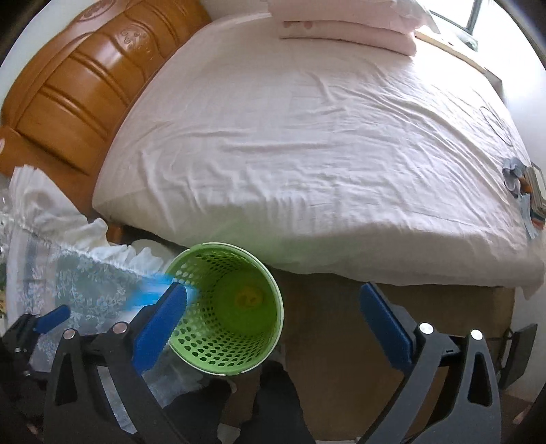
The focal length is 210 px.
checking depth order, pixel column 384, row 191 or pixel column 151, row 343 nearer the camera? pixel column 151, row 343
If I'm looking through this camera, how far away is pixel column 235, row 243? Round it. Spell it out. forty-five centimetres
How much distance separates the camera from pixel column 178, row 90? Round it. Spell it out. sixty-two centimetres
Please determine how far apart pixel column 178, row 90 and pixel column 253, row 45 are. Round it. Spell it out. thirty-eight centimetres
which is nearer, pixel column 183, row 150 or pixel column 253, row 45 pixel column 183, row 150
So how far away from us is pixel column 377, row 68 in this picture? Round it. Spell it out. fifty-four centimetres
